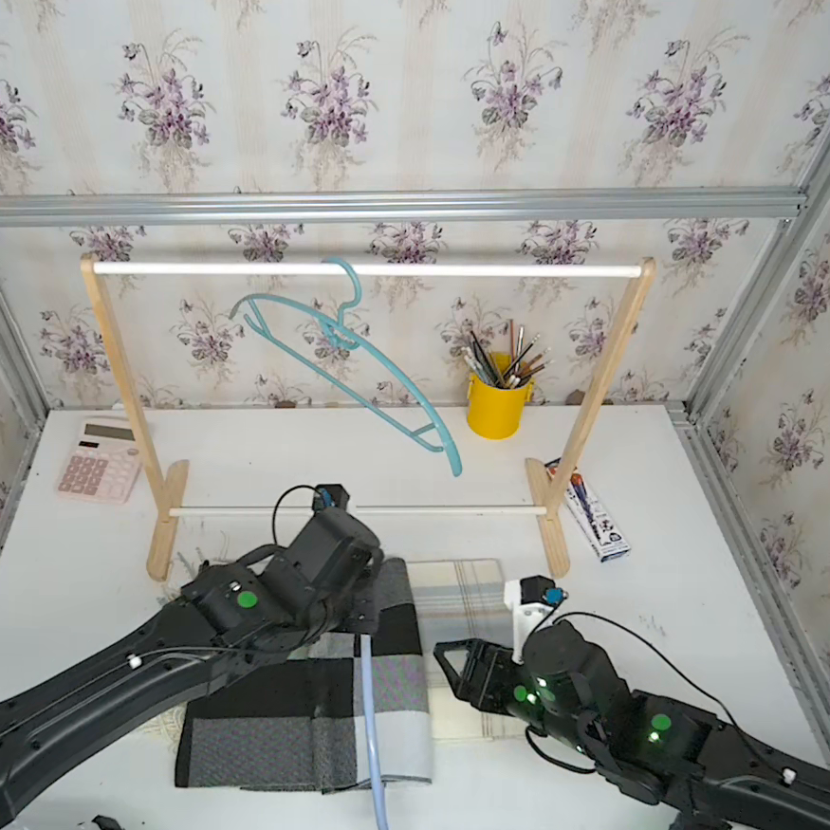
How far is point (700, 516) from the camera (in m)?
1.093
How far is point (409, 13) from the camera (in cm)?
81.9
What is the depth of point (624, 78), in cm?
87.3
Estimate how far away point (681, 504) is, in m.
1.106
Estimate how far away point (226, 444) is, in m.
1.233
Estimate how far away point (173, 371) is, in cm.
121.2
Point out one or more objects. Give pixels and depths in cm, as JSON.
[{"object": "teal clothes hanger", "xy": [417, 436], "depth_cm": 82.1}, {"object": "pencils in cup", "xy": [523, 361], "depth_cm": 114.1}, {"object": "pink calculator", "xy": [101, 462], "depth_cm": 112.9}, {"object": "yellow pencil cup", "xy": [495, 413], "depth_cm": 116.7}, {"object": "blue white pencil box", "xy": [607, 540], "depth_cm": 104.5}]
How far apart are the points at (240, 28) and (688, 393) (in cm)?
94.7
